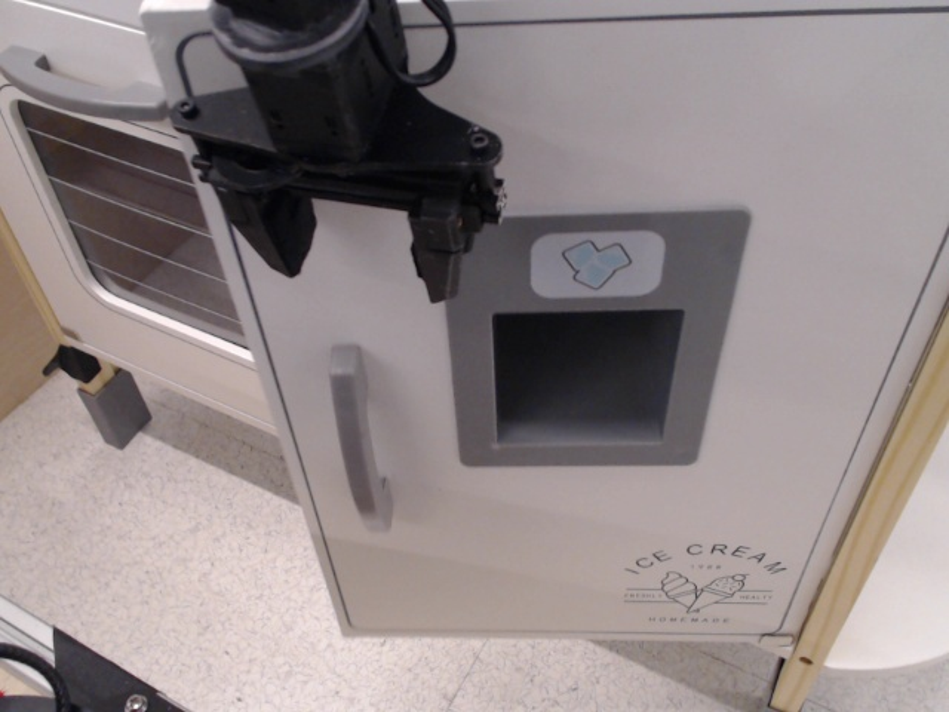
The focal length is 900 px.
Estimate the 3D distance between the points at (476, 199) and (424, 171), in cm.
2.1
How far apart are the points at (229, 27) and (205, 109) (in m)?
0.055
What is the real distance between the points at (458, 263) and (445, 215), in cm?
2.5
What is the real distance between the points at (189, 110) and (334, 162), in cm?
5.3
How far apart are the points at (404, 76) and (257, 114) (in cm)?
4.6
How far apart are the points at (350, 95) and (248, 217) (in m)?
0.070
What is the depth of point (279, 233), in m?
0.305
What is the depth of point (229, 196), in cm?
28.4
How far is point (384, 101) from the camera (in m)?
0.265
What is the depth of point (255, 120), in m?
0.271
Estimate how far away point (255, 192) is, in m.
0.283
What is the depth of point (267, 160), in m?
0.287
